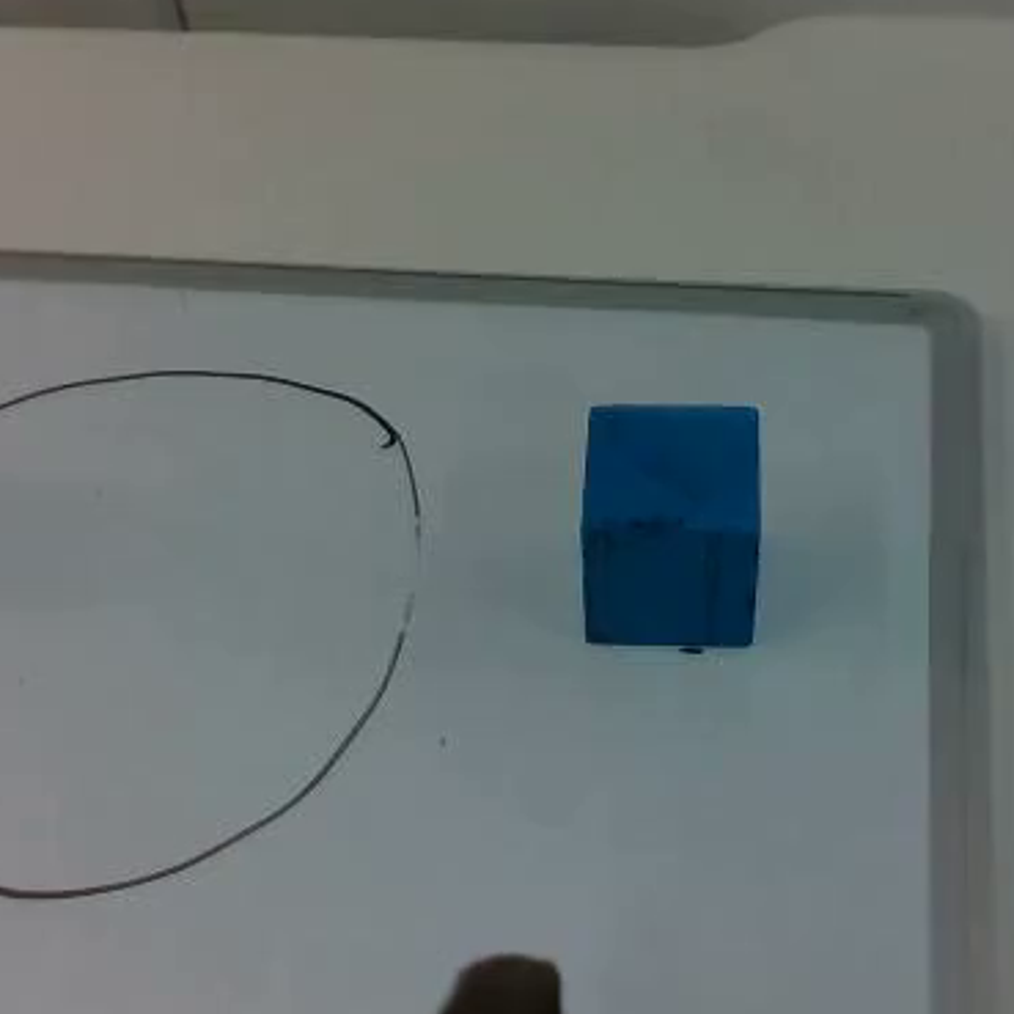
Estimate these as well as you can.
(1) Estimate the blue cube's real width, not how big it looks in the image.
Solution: 4.9 cm
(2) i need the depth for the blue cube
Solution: 45.4 cm
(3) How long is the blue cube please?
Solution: 7.0 cm
